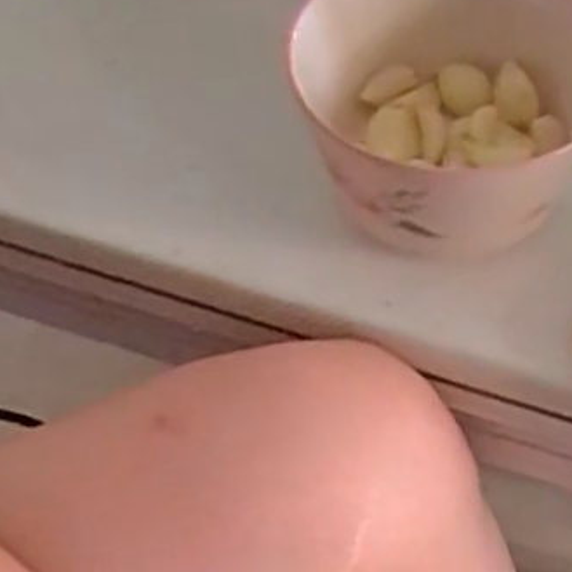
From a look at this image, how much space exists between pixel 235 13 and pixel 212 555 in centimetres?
33.1

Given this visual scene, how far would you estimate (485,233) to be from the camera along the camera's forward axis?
0.34 m

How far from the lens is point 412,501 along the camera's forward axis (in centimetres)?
31.7

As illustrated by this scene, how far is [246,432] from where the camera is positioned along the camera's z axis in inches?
12.01

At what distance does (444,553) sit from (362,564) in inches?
2.14

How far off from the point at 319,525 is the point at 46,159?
33.3 centimetres

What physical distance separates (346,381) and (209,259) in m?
0.08

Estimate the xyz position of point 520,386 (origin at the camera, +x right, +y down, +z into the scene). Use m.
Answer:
(0.082, 0.035, 0.333)

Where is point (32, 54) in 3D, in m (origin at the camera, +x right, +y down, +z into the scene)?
(-0.128, -0.116, 0.544)

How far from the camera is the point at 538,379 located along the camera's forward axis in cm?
32.9

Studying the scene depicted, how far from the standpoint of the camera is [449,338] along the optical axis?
33.6 cm

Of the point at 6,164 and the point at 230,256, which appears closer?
the point at 230,256

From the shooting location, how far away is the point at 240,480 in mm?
298

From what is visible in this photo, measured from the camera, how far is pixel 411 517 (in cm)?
31.7

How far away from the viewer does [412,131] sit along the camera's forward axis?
0.38 meters

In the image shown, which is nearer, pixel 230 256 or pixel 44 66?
pixel 230 256

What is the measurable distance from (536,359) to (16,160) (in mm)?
348

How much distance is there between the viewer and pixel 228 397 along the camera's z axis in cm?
31.7

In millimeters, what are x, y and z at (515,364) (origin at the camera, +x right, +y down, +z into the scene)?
(79, 27, 330)

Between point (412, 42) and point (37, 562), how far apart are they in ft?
0.77
